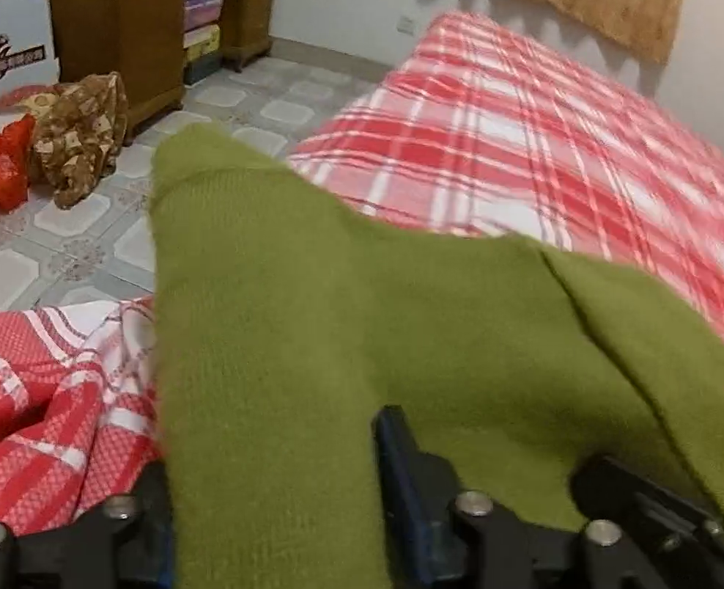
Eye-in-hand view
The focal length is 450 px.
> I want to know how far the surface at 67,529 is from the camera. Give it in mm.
63 mm
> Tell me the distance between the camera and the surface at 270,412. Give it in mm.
85 mm
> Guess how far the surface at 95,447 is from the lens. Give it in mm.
105 mm
